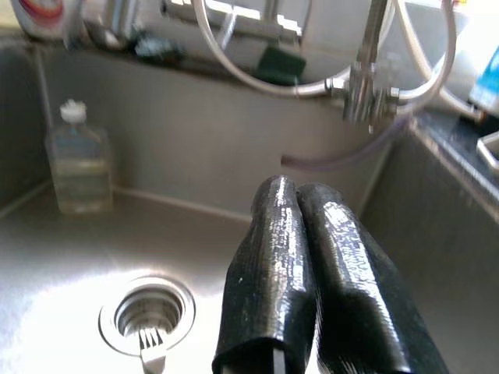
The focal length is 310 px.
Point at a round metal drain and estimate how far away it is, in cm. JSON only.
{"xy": [151, 301], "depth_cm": 40.5}
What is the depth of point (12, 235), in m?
0.449
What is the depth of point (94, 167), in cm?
48.0
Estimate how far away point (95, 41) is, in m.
0.448
